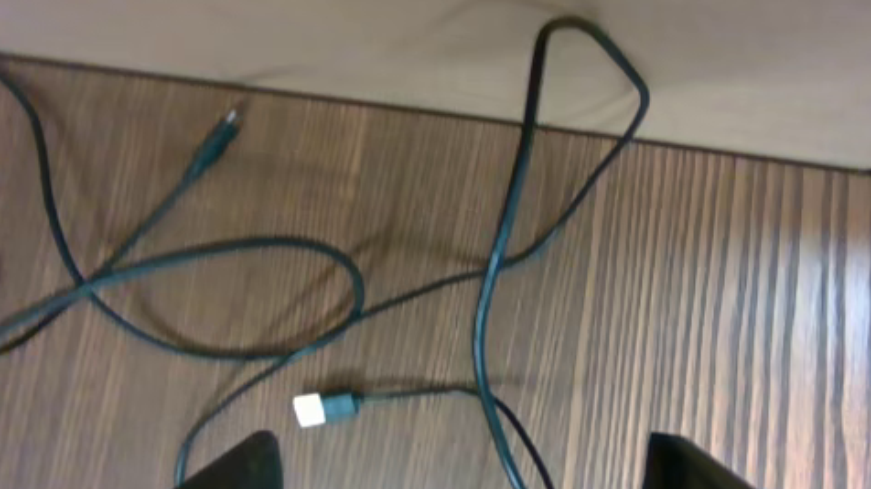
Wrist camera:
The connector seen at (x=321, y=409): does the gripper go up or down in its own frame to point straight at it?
down
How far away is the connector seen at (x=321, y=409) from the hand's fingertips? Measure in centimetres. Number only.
20.8
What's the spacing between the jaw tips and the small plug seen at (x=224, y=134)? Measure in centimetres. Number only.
25.5
